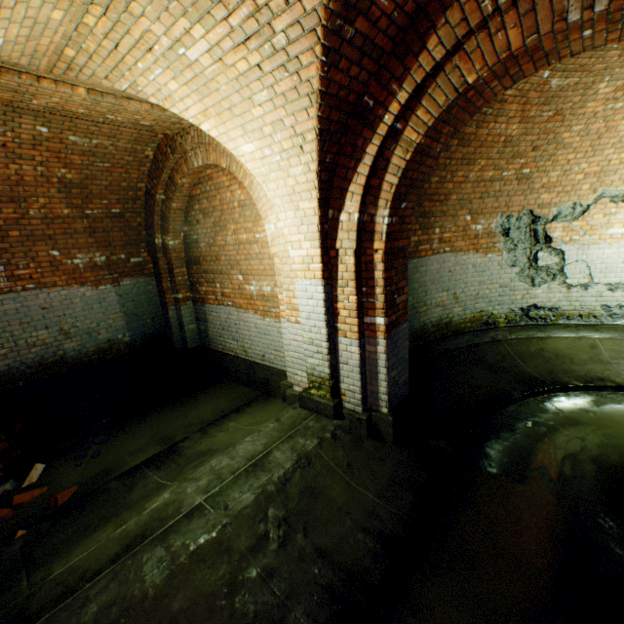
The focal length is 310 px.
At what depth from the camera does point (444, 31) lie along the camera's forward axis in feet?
8.36

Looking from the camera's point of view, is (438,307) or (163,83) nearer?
(163,83)

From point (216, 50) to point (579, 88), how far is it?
16.4 ft

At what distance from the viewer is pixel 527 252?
6164mm

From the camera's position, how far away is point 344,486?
3.40 m

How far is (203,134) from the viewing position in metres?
4.80

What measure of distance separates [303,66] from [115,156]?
4.51m

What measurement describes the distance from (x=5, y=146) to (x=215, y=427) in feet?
16.6

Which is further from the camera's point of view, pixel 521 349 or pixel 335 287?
pixel 521 349

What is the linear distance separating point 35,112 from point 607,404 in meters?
9.27

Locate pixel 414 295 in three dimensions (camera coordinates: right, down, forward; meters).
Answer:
(1.85, -0.29, 5.61)

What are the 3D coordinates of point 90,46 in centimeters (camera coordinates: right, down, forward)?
(-208, -249, 293)

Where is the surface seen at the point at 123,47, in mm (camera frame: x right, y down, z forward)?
(-1742, -2444, 2881)

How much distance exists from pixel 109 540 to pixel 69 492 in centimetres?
175

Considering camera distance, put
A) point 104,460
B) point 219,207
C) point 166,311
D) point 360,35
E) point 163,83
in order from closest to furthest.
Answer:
point 360,35, point 163,83, point 104,460, point 219,207, point 166,311

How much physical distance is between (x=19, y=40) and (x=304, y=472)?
4.84m

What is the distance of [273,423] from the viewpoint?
421 cm

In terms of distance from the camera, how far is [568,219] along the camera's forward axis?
5887 mm

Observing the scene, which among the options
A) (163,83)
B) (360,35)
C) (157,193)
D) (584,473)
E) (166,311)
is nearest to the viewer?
(360,35)

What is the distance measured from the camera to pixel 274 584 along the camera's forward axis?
8.27ft

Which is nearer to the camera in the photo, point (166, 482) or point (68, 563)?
point (68, 563)

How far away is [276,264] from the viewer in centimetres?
471

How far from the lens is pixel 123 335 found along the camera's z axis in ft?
22.2
